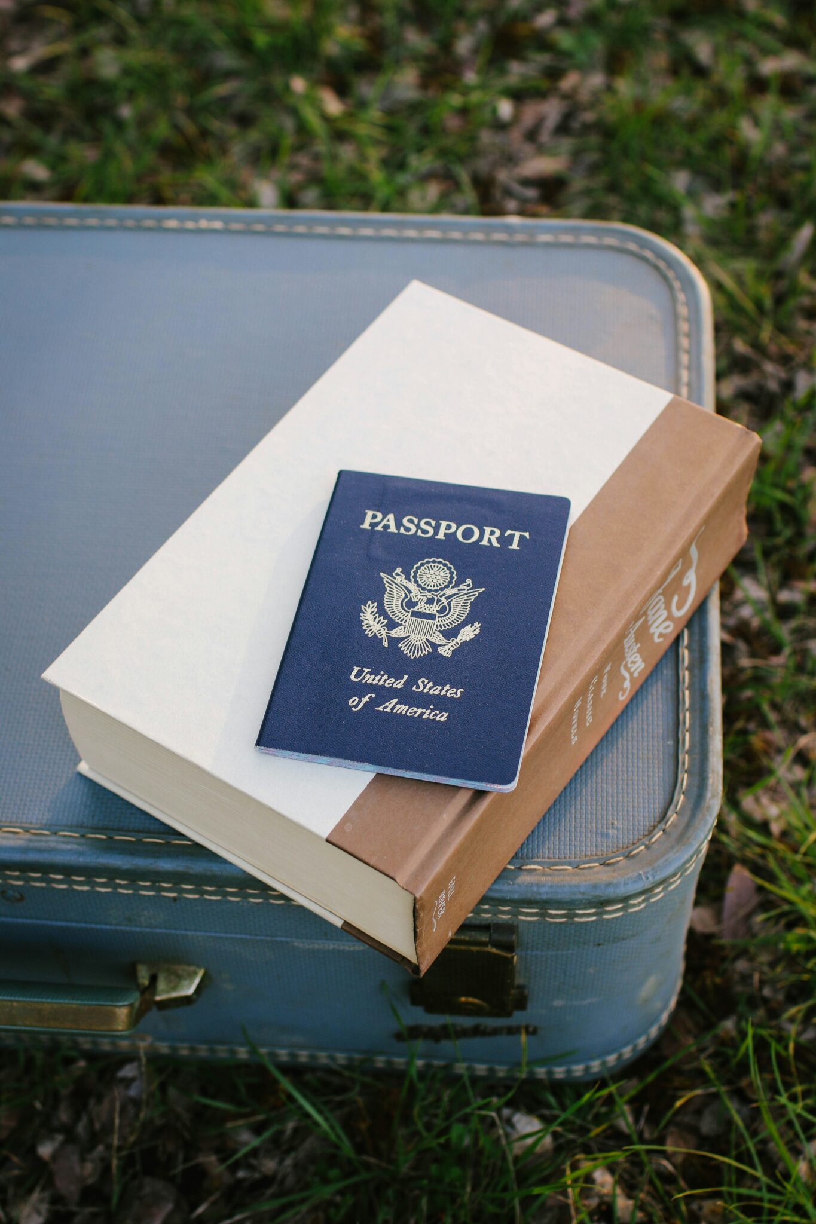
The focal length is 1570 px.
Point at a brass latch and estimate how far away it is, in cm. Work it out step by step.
Location: (474, 976)
Opposite edges: (415, 1006), (515, 952)
Size in pixels = sqrt((515 - 415)**2 + (1006 - 952)**2) = 114 px
Real size ~ 4.5 cm
Depth = focal length * real size / size in pixels = 1570 * 4.5 / 114 = 62.0 cm
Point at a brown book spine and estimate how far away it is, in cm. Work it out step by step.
Location: (592, 650)
Opposite edges: (421, 968), (729, 425)
Size in pixels = sqrt((729 - 421)**2 + (968 - 425)**2) = 624 px
Real size ~ 22.9 cm
Depth = focal length * real size / size in pixels = 1570 * 22.9 / 624 = 57.6 cm
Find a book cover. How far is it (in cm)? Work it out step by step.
Location: (260, 567)
Opposite edges: (168, 822), (667, 391)
Size in pixels = sqrt((667 - 168)**2 + (822 - 391)**2) = 659 px
Real size ~ 24.3 cm
Depth = focal length * real size / size in pixels = 1570 * 24.3 / 659 = 57.9 cm
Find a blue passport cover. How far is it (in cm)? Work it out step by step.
Location: (421, 630)
Opposite edges: (353, 768), (492, 489)
Size in pixels = sqrt((492 - 353)**2 + (768 - 489)**2) = 312 px
Real size ~ 10.9 cm
Depth = focal length * real size / size in pixels = 1570 * 10.9 / 312 = 54.8 cm
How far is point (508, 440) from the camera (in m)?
0.61
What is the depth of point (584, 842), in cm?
59.3
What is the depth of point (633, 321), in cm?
73.4
